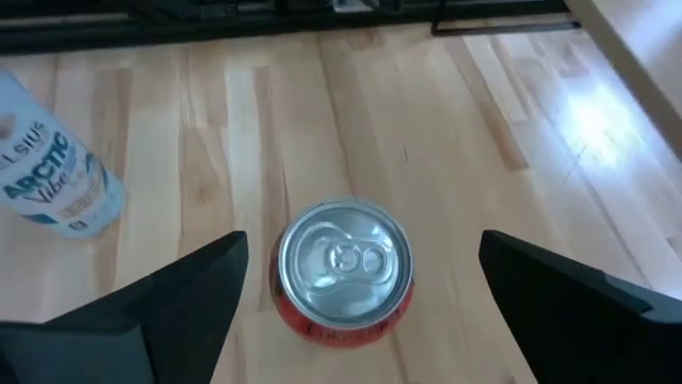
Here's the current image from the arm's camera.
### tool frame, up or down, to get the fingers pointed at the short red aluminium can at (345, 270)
down

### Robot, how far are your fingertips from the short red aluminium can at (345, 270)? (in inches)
1.3 in

